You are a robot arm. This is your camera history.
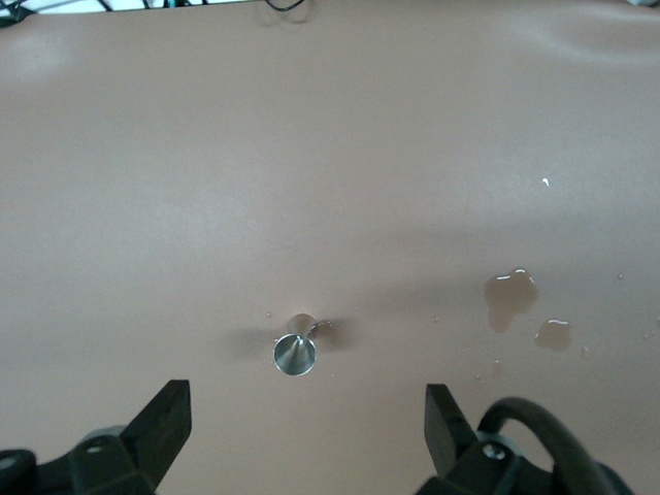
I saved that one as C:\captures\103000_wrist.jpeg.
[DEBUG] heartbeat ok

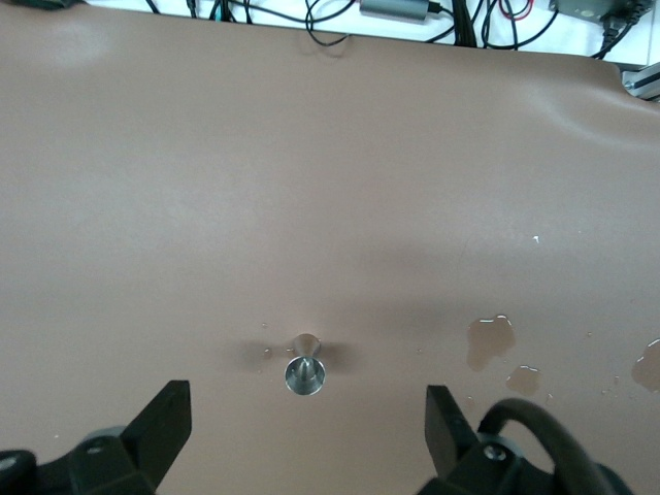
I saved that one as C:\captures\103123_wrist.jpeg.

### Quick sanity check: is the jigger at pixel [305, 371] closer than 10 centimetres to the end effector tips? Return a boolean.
False

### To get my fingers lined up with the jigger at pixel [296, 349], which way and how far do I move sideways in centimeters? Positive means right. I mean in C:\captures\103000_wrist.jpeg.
-3.2

